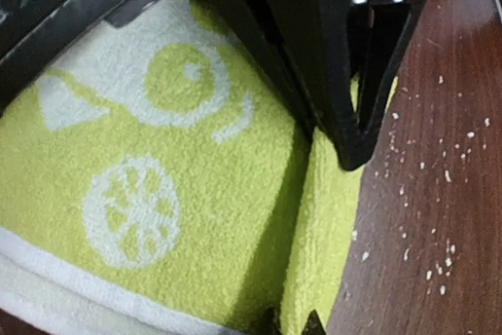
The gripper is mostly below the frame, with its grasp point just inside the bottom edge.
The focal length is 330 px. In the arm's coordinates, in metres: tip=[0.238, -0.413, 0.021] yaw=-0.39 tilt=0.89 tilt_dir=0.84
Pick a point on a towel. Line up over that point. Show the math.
Towel: at (154, 203)
Spot straight below the gripper: (275, 319)
Offset right in the picture ≈ -0.044 m
Offset up in the picture ≈ 0.033 m
Picture right, in the arm's axes = (cos(yaw), sin(yaw)) = (cos(-0.39), sin(-0.39)) = (0.925, -0.380)
Picture up, in the arm's axes = (-sin(yaw), cos(yaw)) = (0.380, 0.925)
Move = offset right × picture right + offset up × picture up = -0.044 × (0.925, -0.380) + 0.033 × (0.380, 0.925) = (-0.028, 0.047) m
Target = tip + move = (0.238, -0.413) + (-0.028, 0.047) = (0.210, -0.366) m
Length of the move = √((-0.028)² + 0.047²) = 0.055 m
Lined up already (within 0.02 m)? 0.055 ≥ 0.02, so no
